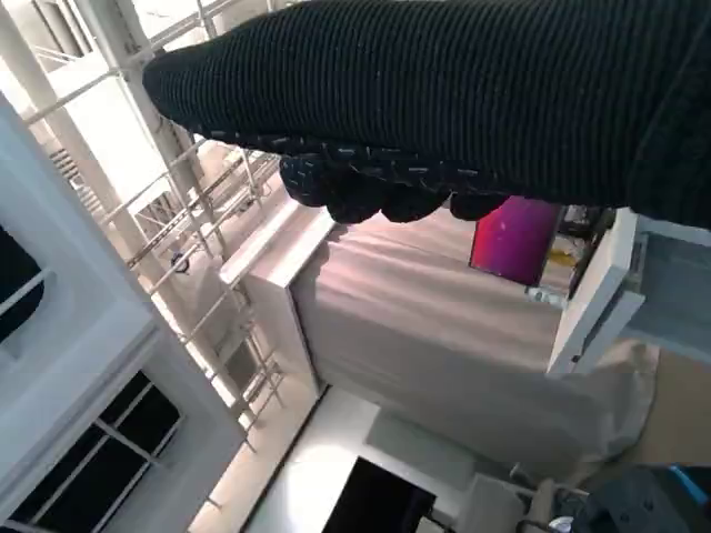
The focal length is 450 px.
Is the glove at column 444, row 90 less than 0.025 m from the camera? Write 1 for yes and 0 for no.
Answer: 0
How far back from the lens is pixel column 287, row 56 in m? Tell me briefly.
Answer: Approximately 0.071 m.
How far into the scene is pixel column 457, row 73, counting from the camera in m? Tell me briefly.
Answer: That's 0.062 m.
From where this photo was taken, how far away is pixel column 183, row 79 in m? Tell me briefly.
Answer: 0.080 m, roughly.
